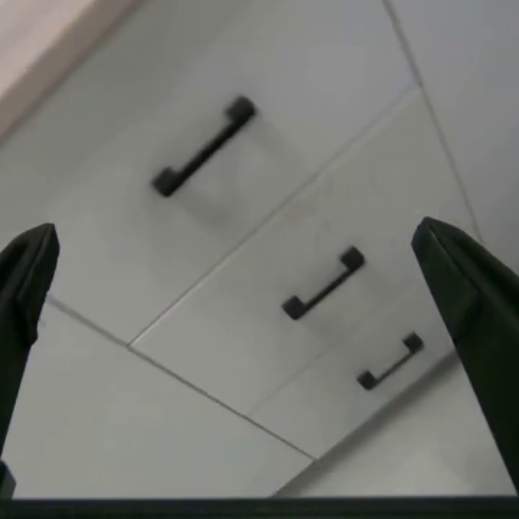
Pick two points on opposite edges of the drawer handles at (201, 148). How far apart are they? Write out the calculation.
Physical span ≈ 10.1 cm
Edges: (157, 191), (251, 101)
Apparent span = sqrt((251 - 157)^2 + (191 - 101)^2) = 130 px
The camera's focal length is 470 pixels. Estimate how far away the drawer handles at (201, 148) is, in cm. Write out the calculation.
Depth = focal length * physical span / apparent span = 470 * 10.1 / 130 = 36.5 cm
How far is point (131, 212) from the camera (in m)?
0.388
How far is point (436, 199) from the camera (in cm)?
49.0
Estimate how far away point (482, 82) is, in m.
0.436
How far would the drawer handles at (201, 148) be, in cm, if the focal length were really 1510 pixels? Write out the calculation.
Depth = focal length * physical span / apparent span = 1510 * 10.1 / 130 = 117.3 cm
